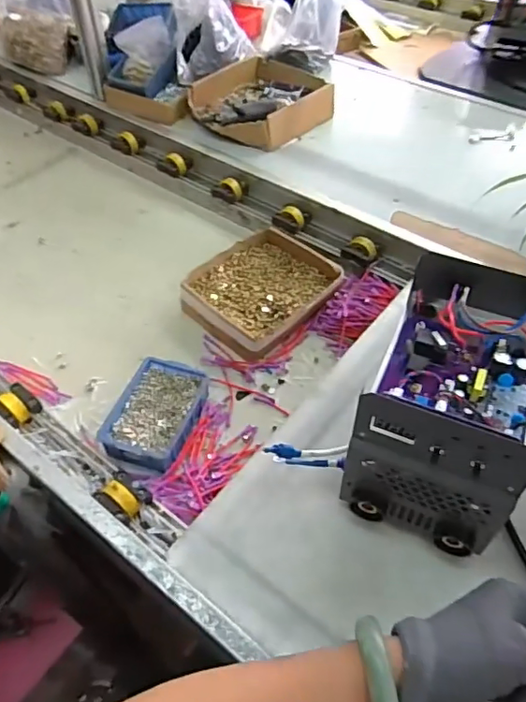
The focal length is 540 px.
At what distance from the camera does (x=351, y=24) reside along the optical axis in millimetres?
1541

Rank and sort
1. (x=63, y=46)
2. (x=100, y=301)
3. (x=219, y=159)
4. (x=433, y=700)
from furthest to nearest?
(x=63, y=46), (x=219, y=159), (x=100, y=301), (x=433, y=700)

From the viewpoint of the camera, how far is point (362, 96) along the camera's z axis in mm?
1233

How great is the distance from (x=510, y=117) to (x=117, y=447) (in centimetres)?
102.5

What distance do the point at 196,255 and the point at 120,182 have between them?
0.940ft

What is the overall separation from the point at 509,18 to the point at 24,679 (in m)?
1.558

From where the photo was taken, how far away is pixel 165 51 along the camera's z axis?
3.713ft

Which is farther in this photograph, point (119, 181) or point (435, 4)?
point (435, 4)

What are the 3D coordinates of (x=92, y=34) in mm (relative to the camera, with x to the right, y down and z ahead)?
(-352, -652, 1118)

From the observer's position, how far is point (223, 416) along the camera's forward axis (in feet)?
2.479

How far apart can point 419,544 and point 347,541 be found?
7.4cm

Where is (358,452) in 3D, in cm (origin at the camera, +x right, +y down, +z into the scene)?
(9.0, 9.6, 51.1)

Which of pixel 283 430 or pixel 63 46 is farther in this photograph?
pixel 63 46

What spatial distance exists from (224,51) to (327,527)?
99.2 cm

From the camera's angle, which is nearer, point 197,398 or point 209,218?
point 197,398

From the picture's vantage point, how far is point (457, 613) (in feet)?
1.192

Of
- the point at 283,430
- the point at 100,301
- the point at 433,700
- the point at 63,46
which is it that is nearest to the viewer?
the point at 433,700

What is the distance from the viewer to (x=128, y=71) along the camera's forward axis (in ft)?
3.712

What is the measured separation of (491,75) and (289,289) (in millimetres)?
803

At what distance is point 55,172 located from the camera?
115.4 cm

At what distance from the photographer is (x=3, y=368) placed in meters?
0.816

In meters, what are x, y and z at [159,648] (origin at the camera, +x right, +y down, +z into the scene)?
(-0.206, 0.592, 1.082)

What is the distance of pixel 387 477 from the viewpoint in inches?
20.29
